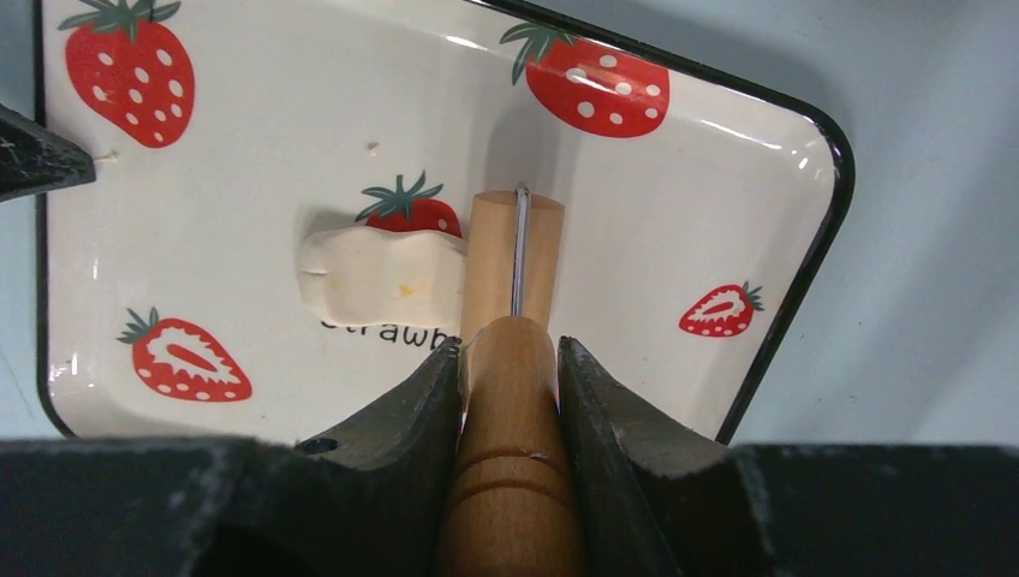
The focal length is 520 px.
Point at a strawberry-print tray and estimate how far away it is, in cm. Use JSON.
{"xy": [278, 120], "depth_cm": 22.8}
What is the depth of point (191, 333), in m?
0.26
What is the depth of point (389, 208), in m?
0.25
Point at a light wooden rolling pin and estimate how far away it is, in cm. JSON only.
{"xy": [511, 534], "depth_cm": 8.2}
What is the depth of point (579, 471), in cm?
10.0
